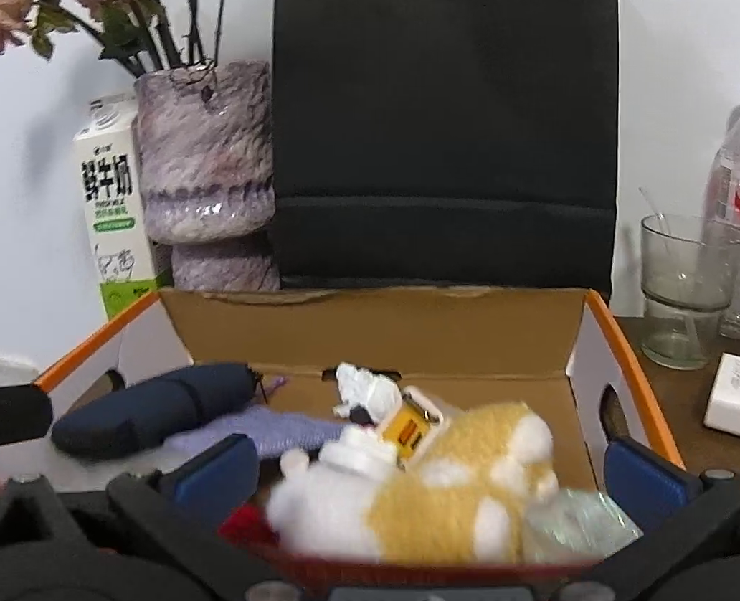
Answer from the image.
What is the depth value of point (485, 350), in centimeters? It's about 37 centimeters away.
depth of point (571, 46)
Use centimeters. It's roughly 30 centimeters from the lens.
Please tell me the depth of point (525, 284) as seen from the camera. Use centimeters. I'd say 37 centimeters.
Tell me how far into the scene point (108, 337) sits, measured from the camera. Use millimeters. Somewhere near 336 millimeters.
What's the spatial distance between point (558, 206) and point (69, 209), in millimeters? 608 millimeters or so.
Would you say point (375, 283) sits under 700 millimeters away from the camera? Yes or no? Yes.
